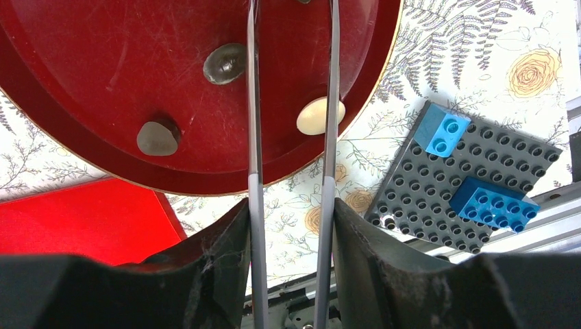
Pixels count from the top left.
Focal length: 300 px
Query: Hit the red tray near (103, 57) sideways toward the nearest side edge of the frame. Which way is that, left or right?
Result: left
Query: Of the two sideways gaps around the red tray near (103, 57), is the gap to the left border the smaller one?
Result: yes
